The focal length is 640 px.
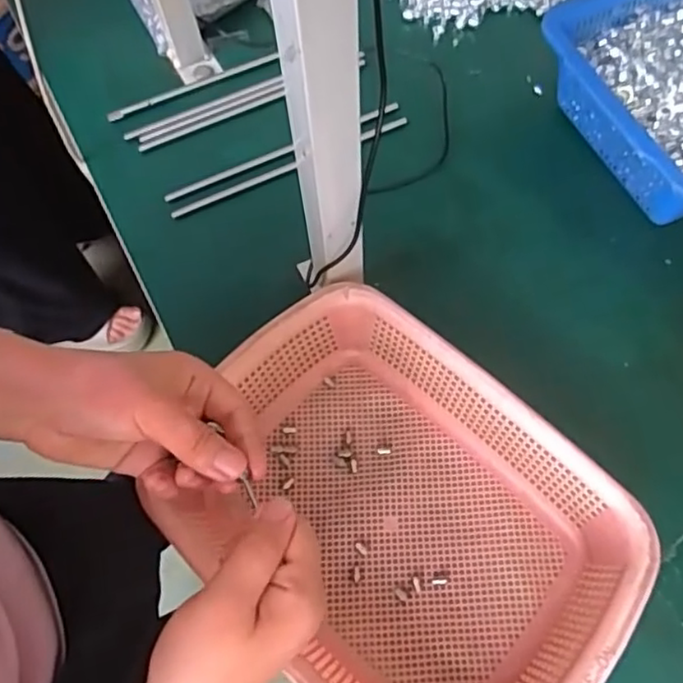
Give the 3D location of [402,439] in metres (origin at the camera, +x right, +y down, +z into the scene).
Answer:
(0.048, 0.075, 0.503)

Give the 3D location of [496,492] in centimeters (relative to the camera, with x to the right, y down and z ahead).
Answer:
(11.8, 11.3, 48.6)

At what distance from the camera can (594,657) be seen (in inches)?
14.57

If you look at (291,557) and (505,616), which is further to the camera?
(505,616)

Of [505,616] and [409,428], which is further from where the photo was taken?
[409,428]

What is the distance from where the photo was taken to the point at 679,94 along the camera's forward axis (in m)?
0.538

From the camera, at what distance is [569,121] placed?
2.011 feet

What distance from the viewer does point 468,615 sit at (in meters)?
0.454

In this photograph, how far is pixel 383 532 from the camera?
18.88 inches

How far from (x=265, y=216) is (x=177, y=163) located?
99 millimetres

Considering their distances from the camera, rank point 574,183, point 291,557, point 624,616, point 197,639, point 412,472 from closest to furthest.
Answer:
point 197,639 < point 291,557 < point 624,616 < point 412,472 < point 574,183

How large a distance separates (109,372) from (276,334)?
0.577ft

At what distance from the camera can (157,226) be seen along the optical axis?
59.8 cm

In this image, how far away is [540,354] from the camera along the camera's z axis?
1.761 feet

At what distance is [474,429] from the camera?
0.490m

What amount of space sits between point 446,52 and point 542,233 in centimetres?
24.1

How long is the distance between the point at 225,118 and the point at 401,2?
24.7cm

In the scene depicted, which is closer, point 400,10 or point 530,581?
point 530,581

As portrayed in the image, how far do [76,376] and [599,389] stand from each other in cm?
40.5

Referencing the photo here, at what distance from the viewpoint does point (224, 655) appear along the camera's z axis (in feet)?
0.869

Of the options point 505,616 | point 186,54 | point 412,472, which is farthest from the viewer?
point 186,54

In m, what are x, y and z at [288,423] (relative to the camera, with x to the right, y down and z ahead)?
(-0.040, 0.063, 0.509)

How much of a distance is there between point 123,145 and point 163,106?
0.188 feet
